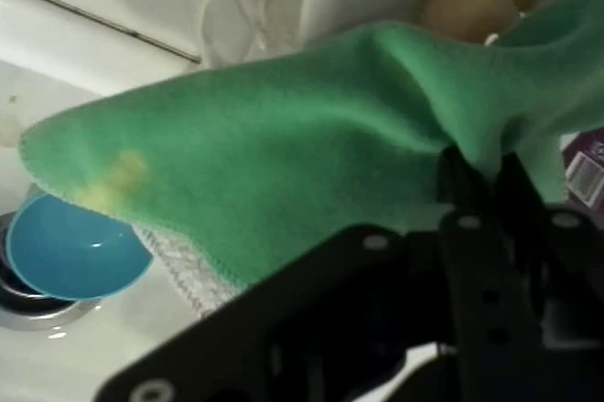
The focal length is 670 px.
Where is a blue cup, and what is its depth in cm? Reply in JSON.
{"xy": [76, 253], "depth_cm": 50.3}
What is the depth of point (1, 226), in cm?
49.7
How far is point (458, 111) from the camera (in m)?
0.152
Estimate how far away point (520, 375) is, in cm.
8.0
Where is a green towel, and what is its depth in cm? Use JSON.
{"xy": [263, 153], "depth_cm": 16.6}
